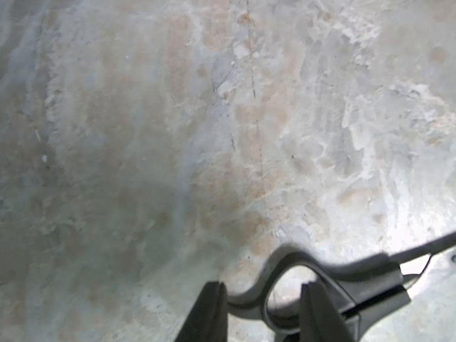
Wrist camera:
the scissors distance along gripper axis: 1.0 inches
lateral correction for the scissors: right
